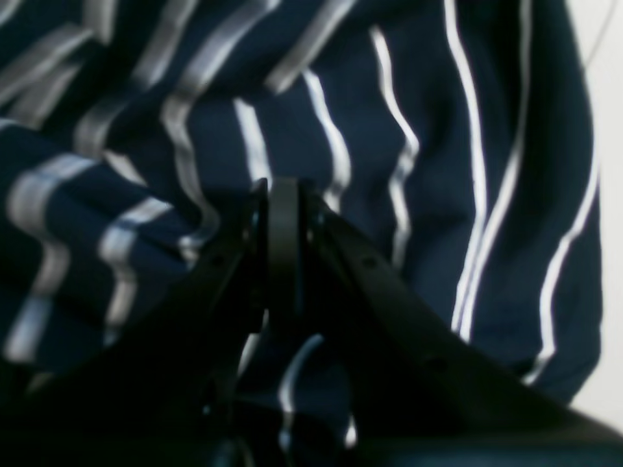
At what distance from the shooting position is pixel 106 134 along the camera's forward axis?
0.125 m

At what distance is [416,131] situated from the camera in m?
0.130

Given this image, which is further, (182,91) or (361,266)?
(182,91)

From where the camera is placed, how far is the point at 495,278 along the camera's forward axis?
0.135 metres

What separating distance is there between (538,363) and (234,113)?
146 mm

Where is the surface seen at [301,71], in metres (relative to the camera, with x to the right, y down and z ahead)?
(-0.004, -0.058, 0.127)

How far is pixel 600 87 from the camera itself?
137 mm

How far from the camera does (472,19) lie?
12.8 cm

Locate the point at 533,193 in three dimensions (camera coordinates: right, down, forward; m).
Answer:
(0.082, -0.015, 0.137)

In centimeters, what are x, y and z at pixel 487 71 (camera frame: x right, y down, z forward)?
(6.2, -5.8, 13.0)

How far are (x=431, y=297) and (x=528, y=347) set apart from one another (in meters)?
0.043

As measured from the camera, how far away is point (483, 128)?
131mm

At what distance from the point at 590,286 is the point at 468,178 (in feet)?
0.225

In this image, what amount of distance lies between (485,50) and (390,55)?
0.112 feet

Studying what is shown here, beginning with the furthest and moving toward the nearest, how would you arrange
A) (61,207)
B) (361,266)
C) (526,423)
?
1. (61,207)
2. (361,266)
3. (526,423)

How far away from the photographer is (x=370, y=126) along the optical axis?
0.128 m

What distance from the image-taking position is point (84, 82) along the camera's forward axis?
12.8 centimetres

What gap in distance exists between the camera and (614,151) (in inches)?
5.54

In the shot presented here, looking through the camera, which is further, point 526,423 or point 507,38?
point 507,38

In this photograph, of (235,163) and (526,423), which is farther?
(235,163)

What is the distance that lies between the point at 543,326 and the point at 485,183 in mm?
59

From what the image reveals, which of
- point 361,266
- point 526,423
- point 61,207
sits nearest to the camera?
point 526,423

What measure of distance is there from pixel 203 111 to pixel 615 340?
189mm
